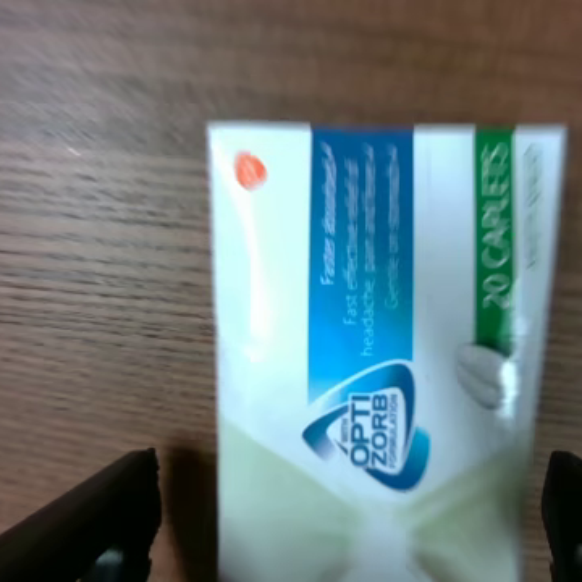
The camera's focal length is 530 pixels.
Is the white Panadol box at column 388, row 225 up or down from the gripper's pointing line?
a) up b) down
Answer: a) up
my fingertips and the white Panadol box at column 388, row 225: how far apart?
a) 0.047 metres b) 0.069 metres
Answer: a) 0.047 metres
